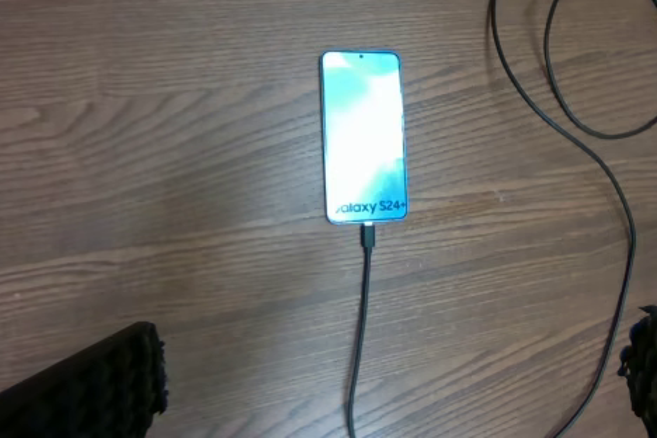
Side of the phone with respect to the end effector: left or right?
1) right 2) left
Answer: 2
how much further forward from the gripper tips to the phone
1) 32 cm 2) 48 cm
Answer: 1
